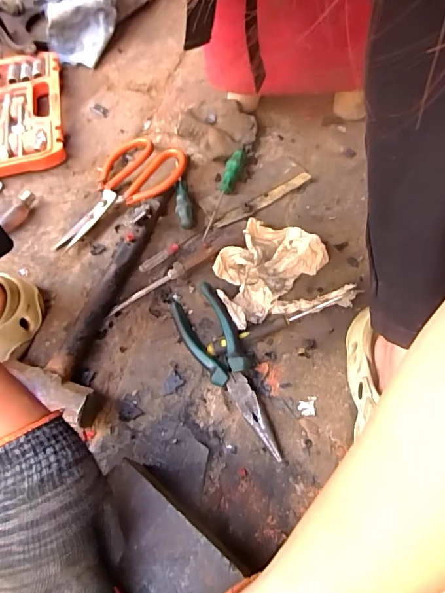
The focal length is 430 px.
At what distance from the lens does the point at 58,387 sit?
1.321 ft

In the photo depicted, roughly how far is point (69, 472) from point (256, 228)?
0.33 metres

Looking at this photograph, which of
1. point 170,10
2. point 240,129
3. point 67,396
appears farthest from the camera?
point 170,10

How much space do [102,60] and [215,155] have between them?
31.2cm

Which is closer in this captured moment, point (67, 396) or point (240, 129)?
point (67, 396)

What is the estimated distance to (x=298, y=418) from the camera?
1.340 feet

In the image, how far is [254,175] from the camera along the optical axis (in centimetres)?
56.6

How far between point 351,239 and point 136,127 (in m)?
0.35

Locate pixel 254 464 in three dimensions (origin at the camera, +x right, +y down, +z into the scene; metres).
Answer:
(0.030, 0.154, 0.394)

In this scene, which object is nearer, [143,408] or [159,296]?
[143,408]

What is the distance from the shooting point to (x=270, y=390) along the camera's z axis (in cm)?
42.6

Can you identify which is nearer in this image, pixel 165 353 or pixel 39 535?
pixel 39 535

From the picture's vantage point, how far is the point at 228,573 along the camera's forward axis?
0.988 ft

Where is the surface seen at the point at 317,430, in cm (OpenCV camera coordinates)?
(8.9, 12.5, 40.1)

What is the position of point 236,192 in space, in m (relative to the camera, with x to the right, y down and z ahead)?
(0.018, -0.133, 0.547)

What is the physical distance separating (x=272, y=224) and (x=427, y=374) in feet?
1.28

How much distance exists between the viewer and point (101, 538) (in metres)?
0.27

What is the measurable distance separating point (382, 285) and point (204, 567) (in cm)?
23.2

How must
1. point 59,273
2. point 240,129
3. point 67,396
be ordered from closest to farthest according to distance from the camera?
1. point 67,396
2. point 59,273
3. point 240,129

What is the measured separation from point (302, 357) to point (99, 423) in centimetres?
21.3

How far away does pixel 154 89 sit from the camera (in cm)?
67.2

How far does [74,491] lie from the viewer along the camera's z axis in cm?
26.4

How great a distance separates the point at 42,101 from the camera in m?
0.66
